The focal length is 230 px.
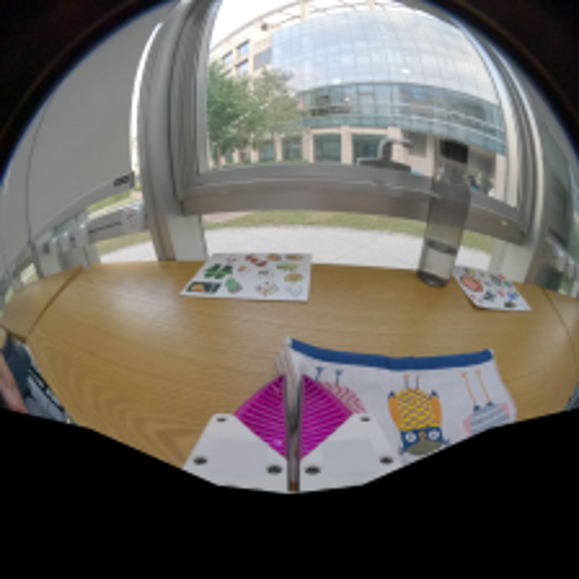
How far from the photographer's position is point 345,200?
406 millimetres

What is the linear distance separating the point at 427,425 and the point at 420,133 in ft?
1.669

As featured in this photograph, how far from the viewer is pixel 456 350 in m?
0.220

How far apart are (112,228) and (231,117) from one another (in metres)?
0.428

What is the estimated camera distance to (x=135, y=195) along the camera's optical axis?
1.379 feet

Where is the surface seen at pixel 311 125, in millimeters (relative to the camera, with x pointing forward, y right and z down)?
(370, 44, -332)

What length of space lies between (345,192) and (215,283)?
0.956 ft

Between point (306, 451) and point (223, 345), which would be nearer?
point (306, 451)

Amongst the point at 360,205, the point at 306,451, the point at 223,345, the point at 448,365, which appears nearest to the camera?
the point at 306,451

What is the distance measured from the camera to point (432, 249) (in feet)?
1.031

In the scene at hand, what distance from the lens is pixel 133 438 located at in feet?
0.467

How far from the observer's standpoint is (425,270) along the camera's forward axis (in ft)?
1.111

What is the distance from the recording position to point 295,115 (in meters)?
0.361

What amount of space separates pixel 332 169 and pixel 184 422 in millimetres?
464

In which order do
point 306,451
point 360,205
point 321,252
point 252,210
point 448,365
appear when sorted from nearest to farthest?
point 306,451, point 448,365, point 360,205, point 252,210, point 321,252

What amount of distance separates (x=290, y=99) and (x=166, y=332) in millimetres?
486

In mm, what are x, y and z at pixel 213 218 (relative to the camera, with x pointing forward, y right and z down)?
(557, -204, -187)

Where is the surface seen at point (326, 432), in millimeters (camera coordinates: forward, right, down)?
(85, 16, 64)

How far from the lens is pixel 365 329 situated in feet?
0.882

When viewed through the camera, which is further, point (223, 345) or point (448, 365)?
point (223, 345)

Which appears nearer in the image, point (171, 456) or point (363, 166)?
point (171, 456)

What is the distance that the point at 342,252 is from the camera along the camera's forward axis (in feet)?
1.807

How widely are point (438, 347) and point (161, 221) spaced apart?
1.811 feet
